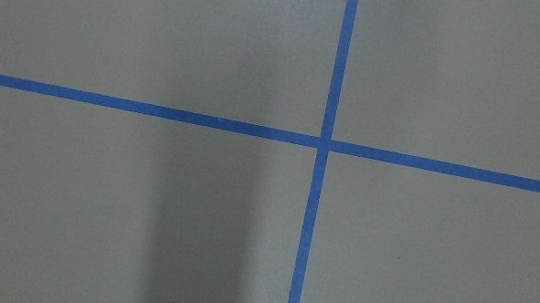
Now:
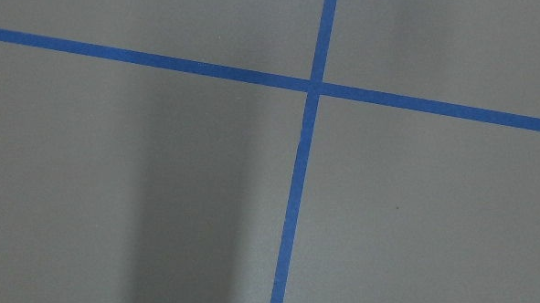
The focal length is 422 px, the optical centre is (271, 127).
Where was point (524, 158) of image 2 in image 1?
[514, 214]
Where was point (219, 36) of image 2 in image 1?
[239, 95]
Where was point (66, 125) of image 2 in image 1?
[94, 172]
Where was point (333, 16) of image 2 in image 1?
[342, 81]
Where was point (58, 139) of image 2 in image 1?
[86, 185]
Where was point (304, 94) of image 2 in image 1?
[315, 150]
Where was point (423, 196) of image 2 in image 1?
[422, 247]
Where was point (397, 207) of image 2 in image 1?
[398, 257]
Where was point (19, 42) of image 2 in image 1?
[54, 95]
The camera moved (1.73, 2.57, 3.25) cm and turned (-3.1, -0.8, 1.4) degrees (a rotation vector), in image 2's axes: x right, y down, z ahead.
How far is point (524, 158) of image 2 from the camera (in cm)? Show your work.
Match in image 1: (514, 214)
Lens distortion: small
With the camera's turn undone = (514, 214) rotated by (3.1, 0.8, -1.4) degrees = (521, 185)
Parallax in y = 185 - 158 = 27 px
Pixels from centre = 185 - 127 = 58 px
Depth = (focal length * move down - pixels from centre * move ahead) / parallax = (422 * 2.57 - 58 * 3.25) / 27 = (1084.54 - 188.5) / 27 = 896.04 / 27 = 33.2 cm
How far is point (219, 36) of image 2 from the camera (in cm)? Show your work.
Match in image 1: (239, 95)
Lens distortion: small
With the camera's turn undone = (239, 95) rotated by (3.1, 0.8, -1.4) degrees = (244, 73)
Parallax in y = 73 - 36 = 37 px
Pixels from centre = 73 - 127 = -54 px
Depth = (focal length * move down - pixels from centre * move ahead) / parallax = (422 * 2.57 - (-54) * 3.25) / 37 = (1084.54 - (-175.5)) / 37 = 1260.04 / 37 = 34.1 cm
